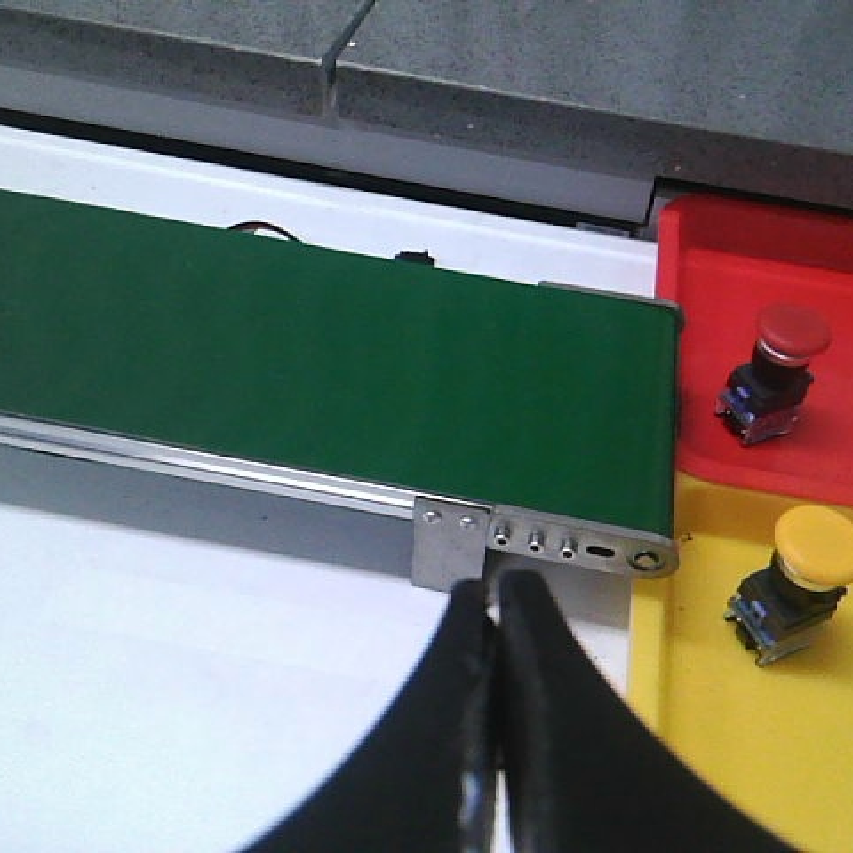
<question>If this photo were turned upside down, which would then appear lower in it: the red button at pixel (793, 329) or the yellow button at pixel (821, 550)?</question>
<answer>the red button</answer>
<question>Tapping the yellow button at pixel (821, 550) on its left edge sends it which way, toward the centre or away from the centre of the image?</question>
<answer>away from the centre</answer>
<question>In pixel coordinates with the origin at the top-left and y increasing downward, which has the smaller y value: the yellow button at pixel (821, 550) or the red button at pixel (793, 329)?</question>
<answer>the red button</answer>
